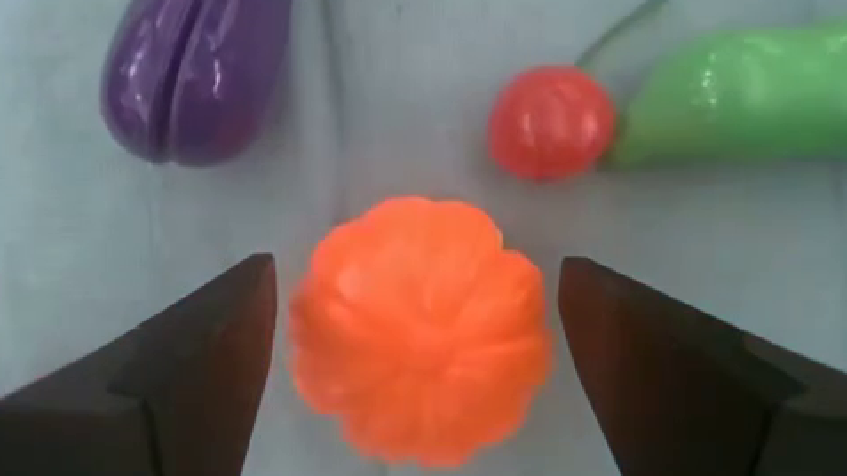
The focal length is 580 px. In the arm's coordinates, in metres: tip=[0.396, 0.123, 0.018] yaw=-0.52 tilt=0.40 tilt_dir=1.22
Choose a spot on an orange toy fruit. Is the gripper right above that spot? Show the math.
Orange toy fruit: pixel (418, 325)
Going straight down, the gripper lands at: (431, 291)
Offset right in the picture ≈ -0.002 m
Offset up in the picture ≈ -0.004 m
Picture right, in the arm's axes = (cos(yaw), sin(yaw)) = (cos(-0.52), sin(-0.52)) = (0.868, -0.497)
Picture up, in the arm's axes = (-sin(yaw), cos(yaw)) = (0.497, 0.868)
Move = offset right × picture right + offset up × picture up = -0.002 × (0.868, -0.497) + (-0.004) × (0.497, 0.868) = (-0.004, -0.002) m
Target = tip + move = (0.396, 0.123) + (-0.004, -0.002) = (0.392, 0.121) m
Length of the move = √((-0.004)² + (-0.002)²) = 0.004 m
Lined up (within 0.02 m)? 0.004 < 0.02, so yes
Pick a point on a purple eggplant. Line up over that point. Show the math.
Purple eggplant: pixel (201, 25)
Going straight down, the gripper lands at: (431, 291)
Offset right in the picture ≈ -0.041 m
Offset up in the picture ≈ 0.048 m
Picture right, in the arm's axes = (cos(yaw), sin(yaw)) = (cos(-0.52), sin(-0.52)) = (0.868, -0.497)
Picture up, in the arm's axes = (-sin(yaw), cos(yaw)) = (0.497, 0.868)
Move = offset right × picture right + offset up × picture up = -0.041 × (0.868, -0.497) + 0.048 × (0.497, 0.868) = (-0.012, 0.062) m
Target = tip + move = (0.396, 0.123) + (-0.012, 0.062) = (0.384, 0.185) m
Length of the move = √((-0.012)² + 0.062²) = 0.063 m
Lined up before the move (within 0.02 m)? 0.063 ≥ 0.02, so no
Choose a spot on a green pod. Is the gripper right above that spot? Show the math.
Green pod: pixel (792, 91)
Going straight down, the gripper lands at: (431, 291)
Offset right in the picture ≈ 0.065 m
Offset up in the picture ≈ 0.037 m
Picture right, in the arm's axes = (cos(yaw), sin(yaw)) = (cos(-0.52), sin(-0.52)) = (0.868, -0.497)
Picture up, in the arm's axes = (-sin(yaw), cos(yaw)) = (0.497, 0.868)
Move = offset right × picture right + offset up × picture up = 0.065 × (0.868, -0.497) + 0.037 × (0.497, 0.868) = (0.075, 0.000) m
Target = tip + move = (0.396, 0.123) + (0.075, 0.000) = (0.471, 0.123) m
Length of the move = √(0.075² + 0.000²) = 0.075 m
Lined up (within 0.02 m)? 0.075 ≥ 0.02, so no
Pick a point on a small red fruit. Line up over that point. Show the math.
Small red fruit: pixel (553, 123)
Going straight down, the gripper lands at: (431, 291)
Offset right in the picture ≈ 0.023 m
Offset up in the picture ≈ 0.033 m
Picture right, in the arm's axes = (cos(yaw), sin(yaw)) = (cos(-0.52), sin(-0.52)) = (0.868, -0.497)
Picture up, in the arm's axes = (-sin(yaw), cos(yaw)) = (0.497, 0.868)
Move = offset right × picture right + offset up × picture up = 0.023 × (0.868, -0.497) + 0.033 × (0.497, 0.868) = (0.036, 0.017) m
Target = tip + move = (0.396, 0.123) + (0.036, 0.017) = (0.432, 0.140) m
Length of the move = √(0.036² + 0.017²) = 0.040 m
Lined up before the move (within 0.02 m)? 0.040 ≥ 0.02, so no
